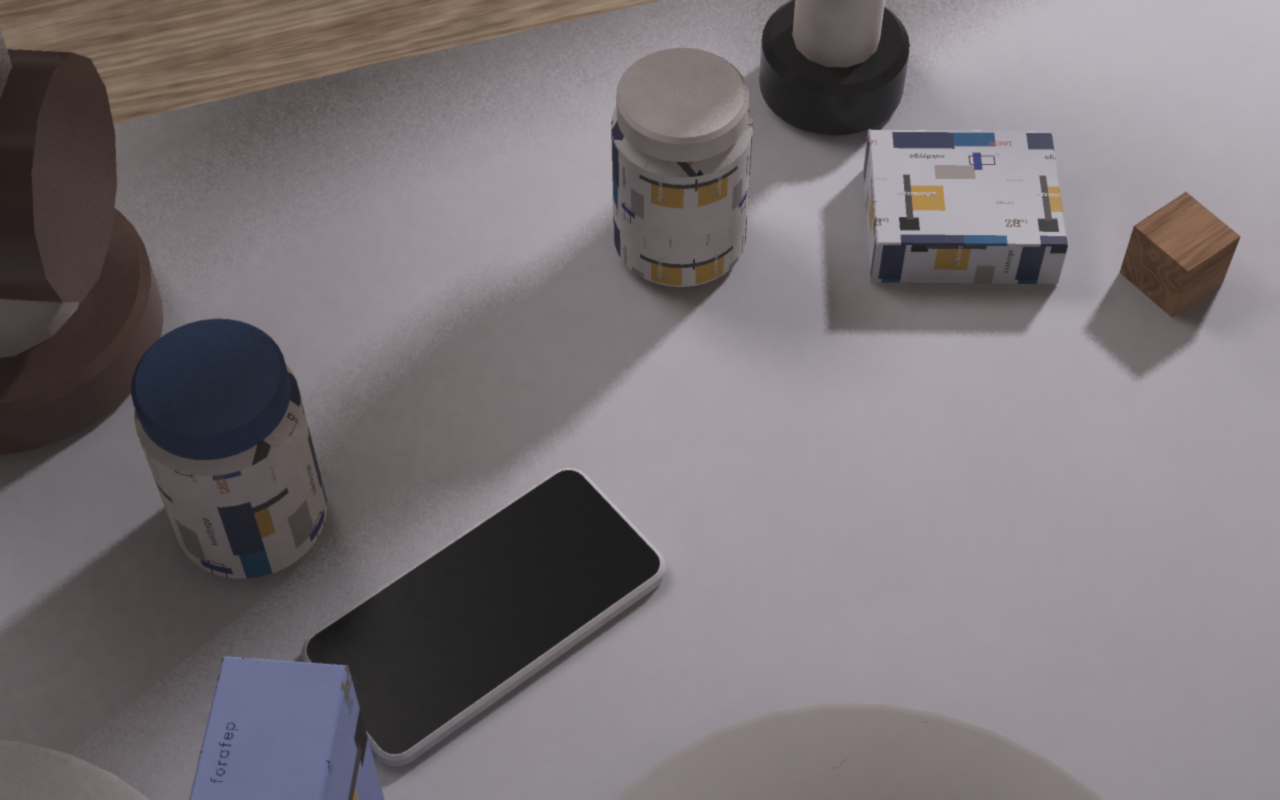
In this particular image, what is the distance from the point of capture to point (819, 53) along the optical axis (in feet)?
3.036

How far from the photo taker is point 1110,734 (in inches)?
30.19

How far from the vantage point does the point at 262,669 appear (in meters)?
0.603

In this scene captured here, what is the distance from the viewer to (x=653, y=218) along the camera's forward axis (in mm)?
855

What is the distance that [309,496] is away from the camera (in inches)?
31.09

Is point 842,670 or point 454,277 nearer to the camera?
point 842,670

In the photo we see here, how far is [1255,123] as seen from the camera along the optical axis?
3.132 feet

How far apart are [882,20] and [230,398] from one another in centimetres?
39.1

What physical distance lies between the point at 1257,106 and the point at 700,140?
31.7 centimetres

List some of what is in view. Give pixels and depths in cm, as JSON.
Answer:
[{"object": "phone", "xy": [487, 612], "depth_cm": 79.0}]

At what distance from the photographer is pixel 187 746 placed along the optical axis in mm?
766

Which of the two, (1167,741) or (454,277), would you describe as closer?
(1167,741)

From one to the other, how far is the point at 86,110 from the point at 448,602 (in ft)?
0.818

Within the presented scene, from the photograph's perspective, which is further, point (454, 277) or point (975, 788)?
point (454, 277)

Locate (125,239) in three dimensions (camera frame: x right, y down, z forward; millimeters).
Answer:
(-230, -72, 870)

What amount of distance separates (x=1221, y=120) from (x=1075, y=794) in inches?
15.16

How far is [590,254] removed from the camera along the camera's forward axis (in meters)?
0.909

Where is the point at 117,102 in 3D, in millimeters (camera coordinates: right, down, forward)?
(-537, -306, 2002)
